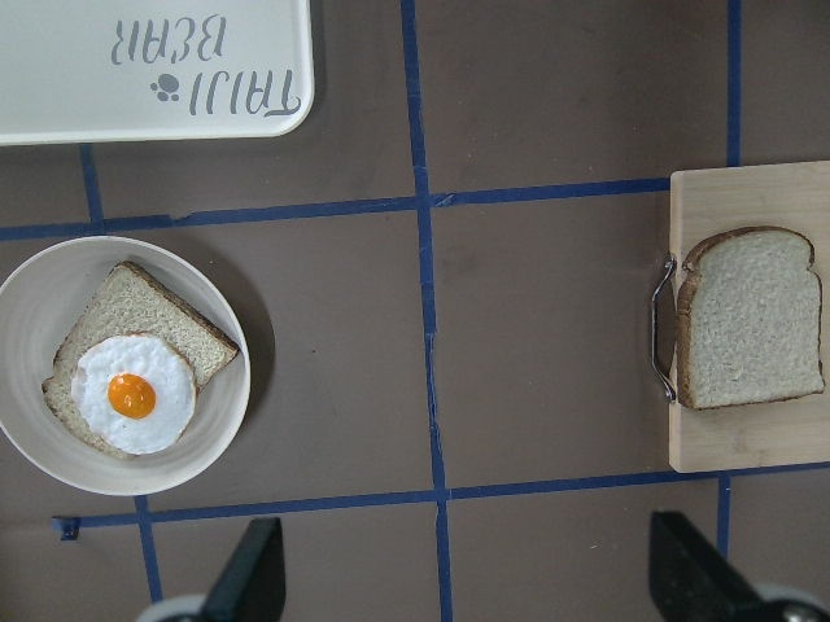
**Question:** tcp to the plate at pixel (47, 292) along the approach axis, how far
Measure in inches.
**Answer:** 11.5 in

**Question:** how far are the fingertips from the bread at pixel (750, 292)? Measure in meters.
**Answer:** 0.376 m

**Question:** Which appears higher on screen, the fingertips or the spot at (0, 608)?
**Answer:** the fingertips

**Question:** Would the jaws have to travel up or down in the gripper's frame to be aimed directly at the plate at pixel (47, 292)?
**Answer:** up

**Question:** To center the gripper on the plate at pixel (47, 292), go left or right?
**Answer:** left

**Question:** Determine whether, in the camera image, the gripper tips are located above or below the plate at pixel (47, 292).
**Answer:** below

